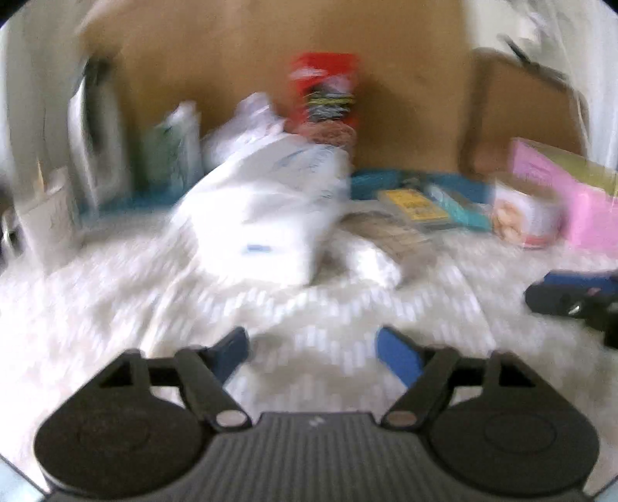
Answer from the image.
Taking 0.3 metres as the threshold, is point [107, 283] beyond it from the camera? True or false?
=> false
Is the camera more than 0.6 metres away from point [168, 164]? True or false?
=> false
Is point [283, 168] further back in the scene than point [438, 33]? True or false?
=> false
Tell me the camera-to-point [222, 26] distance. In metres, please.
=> 0.350 metres
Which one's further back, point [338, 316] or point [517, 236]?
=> point [517, 236]
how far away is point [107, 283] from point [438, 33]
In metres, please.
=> 0.597 metres
